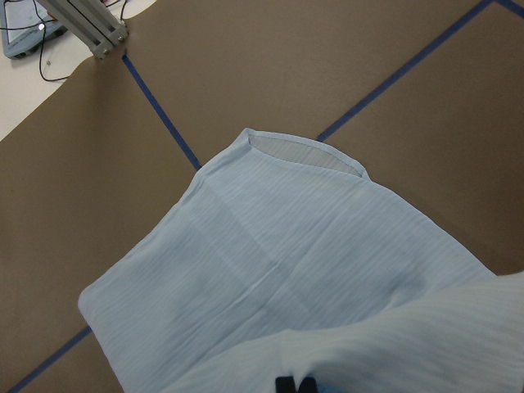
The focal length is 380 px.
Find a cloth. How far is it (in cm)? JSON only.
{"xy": [281, 239], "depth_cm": 41.9}
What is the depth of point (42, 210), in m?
0.574
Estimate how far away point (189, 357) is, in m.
0.417
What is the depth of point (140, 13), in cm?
63.8
